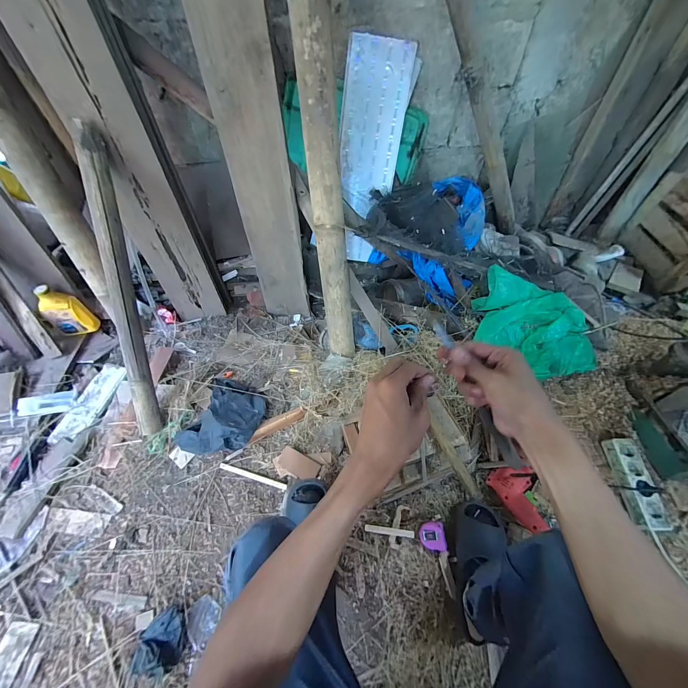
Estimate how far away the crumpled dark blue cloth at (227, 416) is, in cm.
88.2
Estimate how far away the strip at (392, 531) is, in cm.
72.8
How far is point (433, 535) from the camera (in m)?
0.692
